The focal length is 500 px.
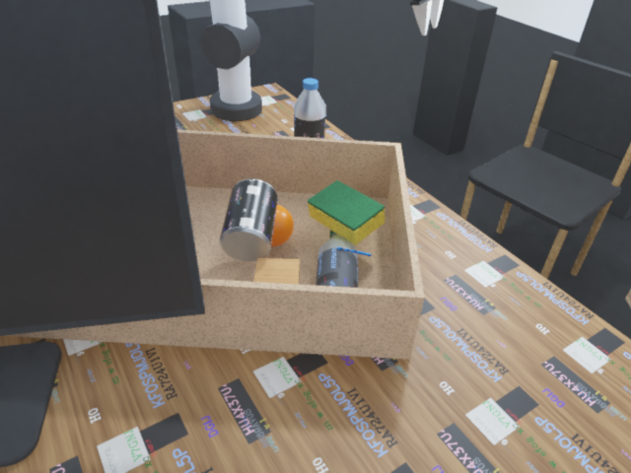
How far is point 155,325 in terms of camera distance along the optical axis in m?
0.672

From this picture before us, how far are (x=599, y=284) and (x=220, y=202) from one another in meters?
1.826

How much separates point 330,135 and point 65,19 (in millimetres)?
860

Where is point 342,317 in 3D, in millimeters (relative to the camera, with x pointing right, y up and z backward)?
(35, -104, -642)

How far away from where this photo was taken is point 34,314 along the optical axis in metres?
0.537

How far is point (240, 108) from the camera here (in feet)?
3.997

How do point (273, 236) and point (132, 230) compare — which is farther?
point (273, 236)

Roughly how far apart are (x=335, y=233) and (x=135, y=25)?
502mm

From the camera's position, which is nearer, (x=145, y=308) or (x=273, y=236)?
(x=145, y=308)

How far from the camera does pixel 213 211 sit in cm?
93.8

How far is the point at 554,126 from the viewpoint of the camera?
1.964 metres

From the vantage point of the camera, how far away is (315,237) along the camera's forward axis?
2.902 feet

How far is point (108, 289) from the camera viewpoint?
20.96 inches

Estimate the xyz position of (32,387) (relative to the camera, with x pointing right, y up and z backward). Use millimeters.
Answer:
(-347, -185, -627)

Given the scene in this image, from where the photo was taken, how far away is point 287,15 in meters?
2.152

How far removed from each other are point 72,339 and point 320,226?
0.433 m
